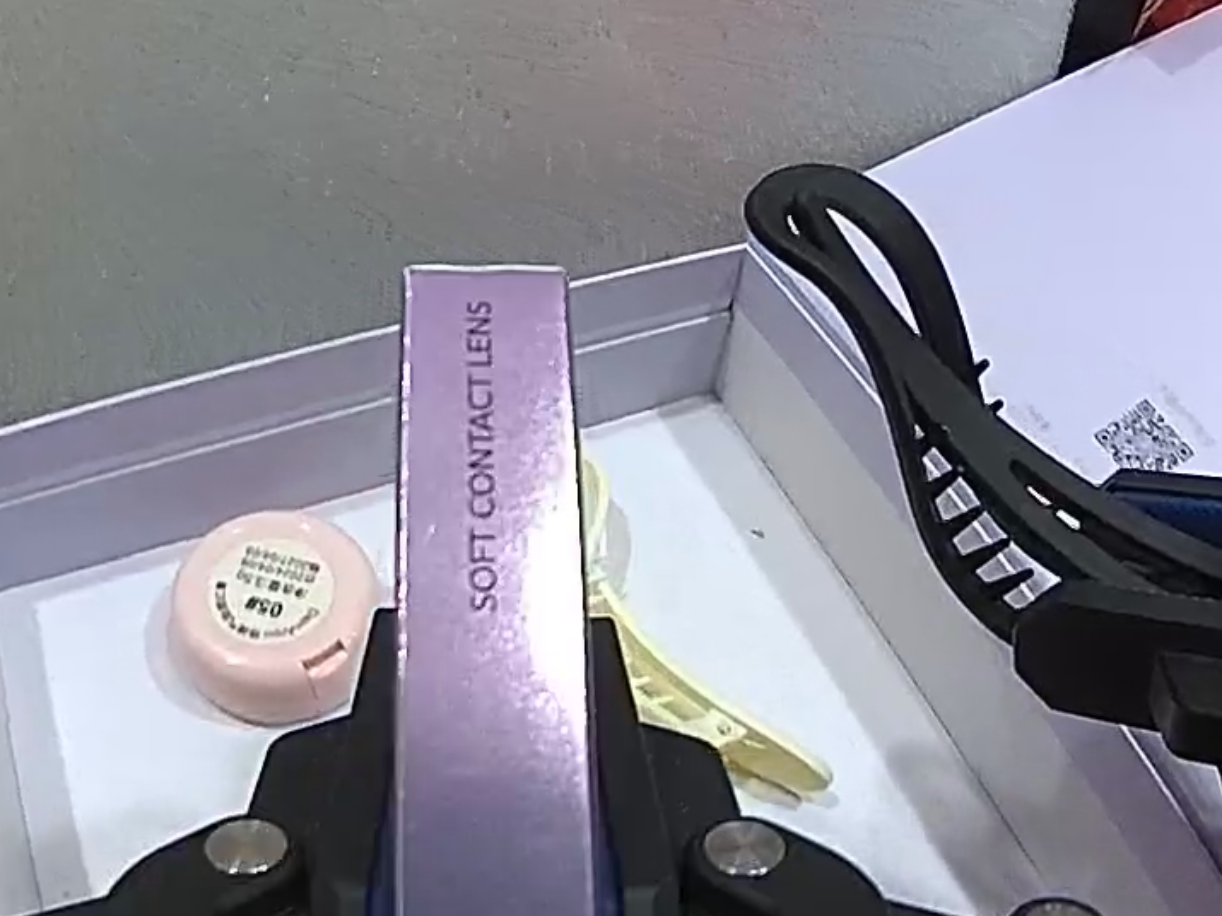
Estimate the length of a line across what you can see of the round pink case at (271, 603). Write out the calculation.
Actual span ≈ 5.2 cm
Opposite edges: (237, 722), (298, 512)
Span in the image = sqrt((298 - 237)^2 + (722 - 512)^2) = 219 px
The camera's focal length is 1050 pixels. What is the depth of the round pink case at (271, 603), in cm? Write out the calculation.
Distance from the camera = focal length * actual span / span in the image = 1050 * 5.2 / 219 = 24.9 cm
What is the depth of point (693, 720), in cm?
22.0
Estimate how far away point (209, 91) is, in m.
0.24
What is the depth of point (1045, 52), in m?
0.28
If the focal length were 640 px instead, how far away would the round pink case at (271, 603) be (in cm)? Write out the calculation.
Distance from the camera = focal length * actual span / span in the image = 640 * 5.2 / 219 = 15.2 cm
